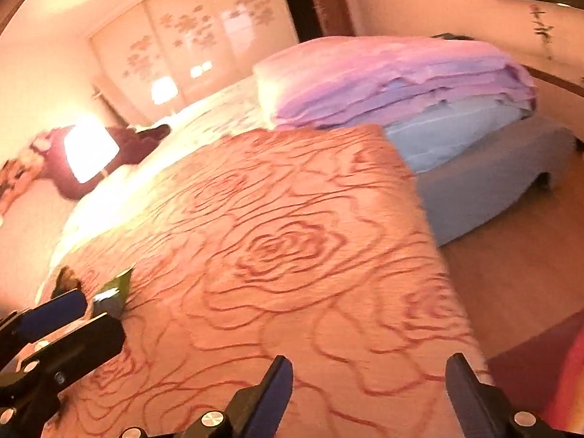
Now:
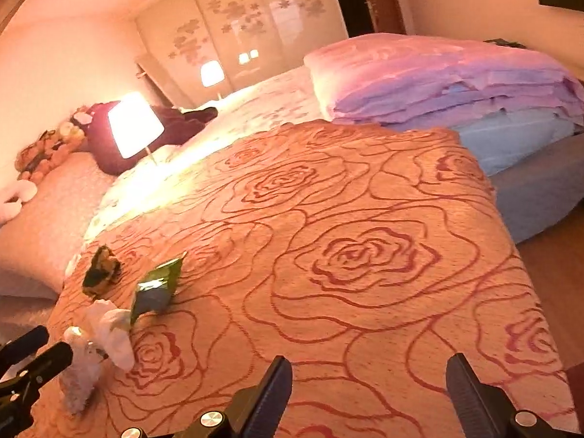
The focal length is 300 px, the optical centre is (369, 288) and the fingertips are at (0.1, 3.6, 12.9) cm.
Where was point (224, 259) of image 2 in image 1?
[166, 266]
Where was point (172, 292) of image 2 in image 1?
[125, 300]
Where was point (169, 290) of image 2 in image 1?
[121, 298]
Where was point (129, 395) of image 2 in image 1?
[93, 397]
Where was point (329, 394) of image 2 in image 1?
[247, 372]
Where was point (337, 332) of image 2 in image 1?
[254, 317]
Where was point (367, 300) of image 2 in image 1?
[280, 286]
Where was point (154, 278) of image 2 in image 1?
[108, 288]
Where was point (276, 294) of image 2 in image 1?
[207, 290]
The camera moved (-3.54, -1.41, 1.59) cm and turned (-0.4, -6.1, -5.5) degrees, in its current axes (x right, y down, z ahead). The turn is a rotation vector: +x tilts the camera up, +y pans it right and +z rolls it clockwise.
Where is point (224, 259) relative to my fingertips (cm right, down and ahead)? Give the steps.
Same point in image 1: (166, 266)
Lens distortion: too large to triangulate
Estimated depth ≈ 22.8 cm
Right of the camera ≈ -12.1 cm
Down from the camera ≈ -2.5 cm
Offset = (right, down, depth) - fingertips = (-12.1, -2.5, 22.8) - (0.1, 3.6, 12.9) = (-12.2, -6.1, 9.9) cm
Between the fingers? no
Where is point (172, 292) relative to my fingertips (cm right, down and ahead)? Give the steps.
Same point in image 1: (125, 300)
Lens distortion: too large to triangulate
Estimated depth ≈ 20.5 cm
Right of the camera ≈ -16.0 cm
Down from the camera ≈ 0.3 cm
Offset = (right, down, depth) - fingertips = (-16.0, 0.3, 20.5) - (0.1, 3.6, 12.9) = (-16.1, -3.3, 7.6) cm
Between the fingers? no
